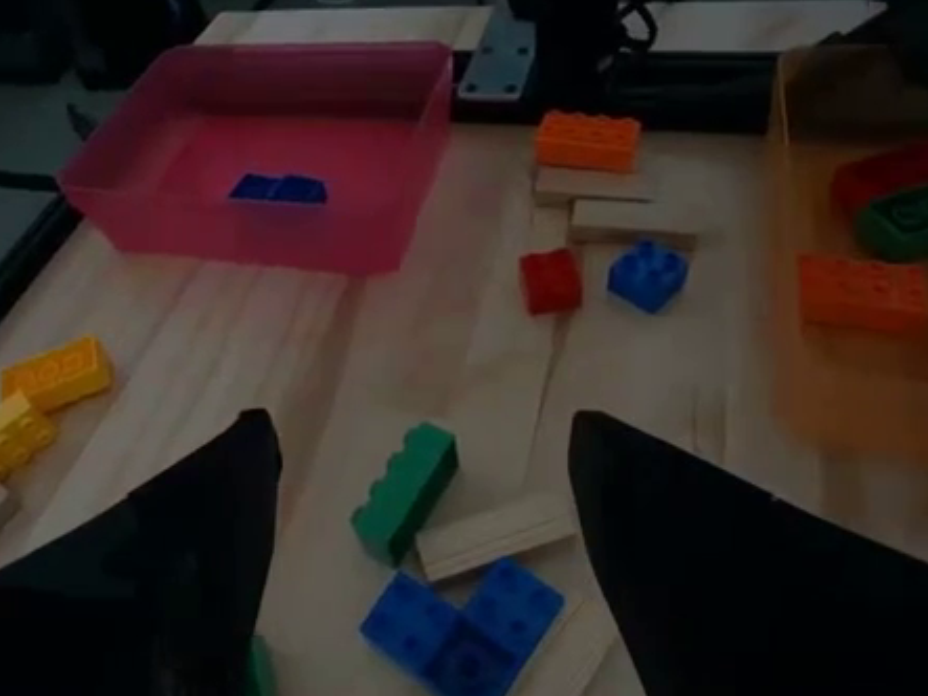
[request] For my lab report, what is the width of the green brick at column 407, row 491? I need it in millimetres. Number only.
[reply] 31
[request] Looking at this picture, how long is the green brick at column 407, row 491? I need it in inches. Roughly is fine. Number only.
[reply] 3
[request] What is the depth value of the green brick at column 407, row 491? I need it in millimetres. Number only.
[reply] 318
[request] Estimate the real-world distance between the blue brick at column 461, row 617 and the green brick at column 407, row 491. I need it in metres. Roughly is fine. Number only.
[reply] 0.06
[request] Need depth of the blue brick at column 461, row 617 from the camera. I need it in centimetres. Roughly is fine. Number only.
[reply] 29
